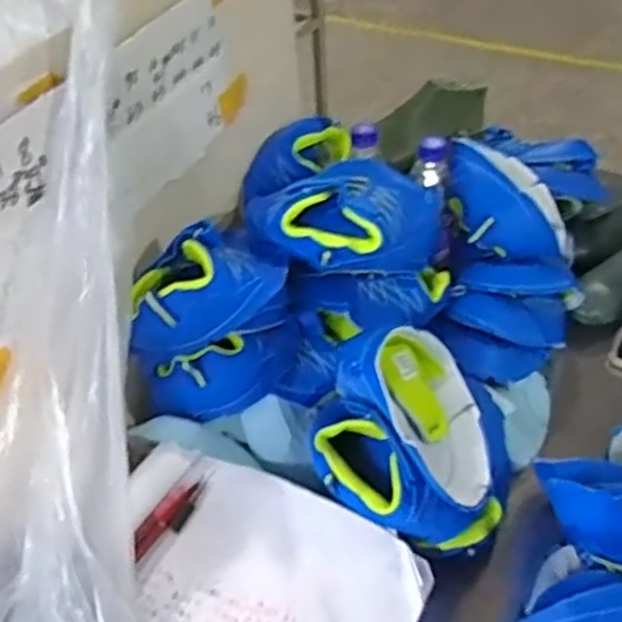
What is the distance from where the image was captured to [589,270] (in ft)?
3.126

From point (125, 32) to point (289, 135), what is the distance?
26.6 centimetres

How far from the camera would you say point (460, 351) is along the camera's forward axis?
2.613 ft

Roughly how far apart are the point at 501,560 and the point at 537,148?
2.089 feet

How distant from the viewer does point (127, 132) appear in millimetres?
620

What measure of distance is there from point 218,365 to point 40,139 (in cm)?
24.1

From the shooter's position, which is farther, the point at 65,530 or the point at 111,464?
the point at 111,464

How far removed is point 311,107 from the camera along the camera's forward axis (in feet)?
5.632

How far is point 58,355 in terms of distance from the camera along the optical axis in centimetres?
50.3

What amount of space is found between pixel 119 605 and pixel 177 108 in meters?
0.420

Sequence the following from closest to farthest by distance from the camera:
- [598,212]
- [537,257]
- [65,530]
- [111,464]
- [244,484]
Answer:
[65,530], [111,464], [244,484], [537,257], [598,212]

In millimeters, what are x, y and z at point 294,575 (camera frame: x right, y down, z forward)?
(-14, 219, 597)

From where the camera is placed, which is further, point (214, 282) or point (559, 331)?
point (559, 331)

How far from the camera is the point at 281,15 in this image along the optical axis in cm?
81.0

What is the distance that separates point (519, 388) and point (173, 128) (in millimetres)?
459

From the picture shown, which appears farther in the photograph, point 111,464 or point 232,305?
point 232,305

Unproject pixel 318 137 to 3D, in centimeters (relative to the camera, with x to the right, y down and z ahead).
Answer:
(0.8, -18.2, 80.1)

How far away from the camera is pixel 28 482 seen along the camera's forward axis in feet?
1.599

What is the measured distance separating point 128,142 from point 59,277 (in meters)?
0.154

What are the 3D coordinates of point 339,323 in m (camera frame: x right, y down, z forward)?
(0.030, 0.015, 0.785)

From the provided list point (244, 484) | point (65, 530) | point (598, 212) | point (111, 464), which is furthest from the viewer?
point (598, 212)

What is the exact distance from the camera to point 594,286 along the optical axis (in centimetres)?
90.6

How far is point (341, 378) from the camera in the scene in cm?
62.0
